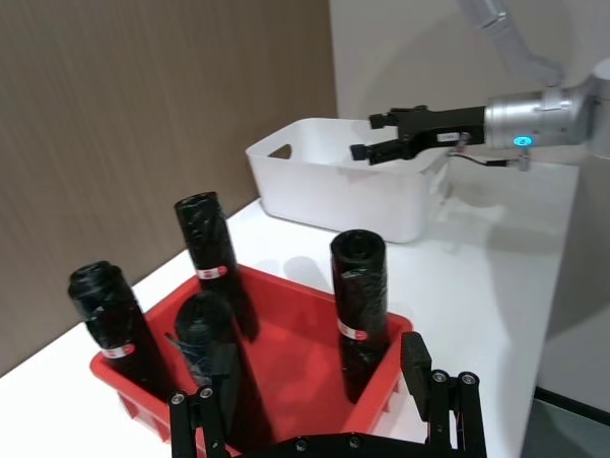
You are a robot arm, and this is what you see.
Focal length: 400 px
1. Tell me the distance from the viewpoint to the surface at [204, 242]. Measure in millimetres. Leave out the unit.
392
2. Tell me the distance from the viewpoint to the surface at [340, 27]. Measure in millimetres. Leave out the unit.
835
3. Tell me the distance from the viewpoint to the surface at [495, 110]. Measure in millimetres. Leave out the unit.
407
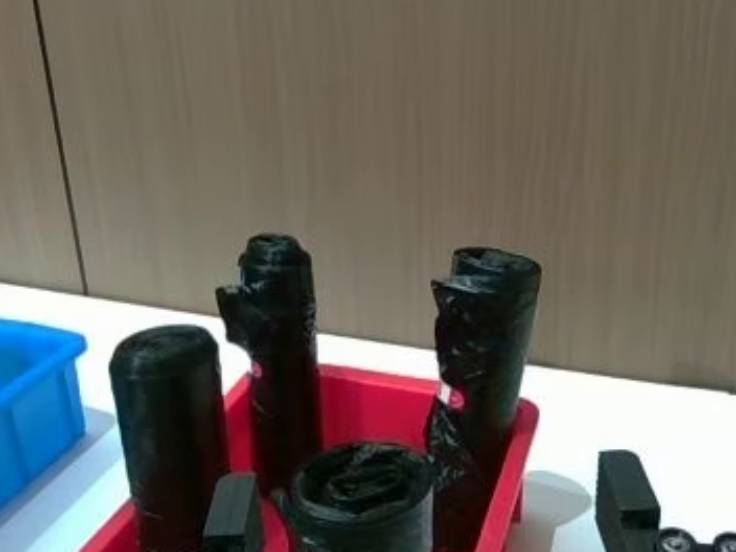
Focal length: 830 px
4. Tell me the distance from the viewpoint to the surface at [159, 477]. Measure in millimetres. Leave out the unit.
357
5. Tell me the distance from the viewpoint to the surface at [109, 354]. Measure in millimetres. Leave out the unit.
682
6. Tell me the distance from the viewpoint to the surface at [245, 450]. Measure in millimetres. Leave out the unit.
490
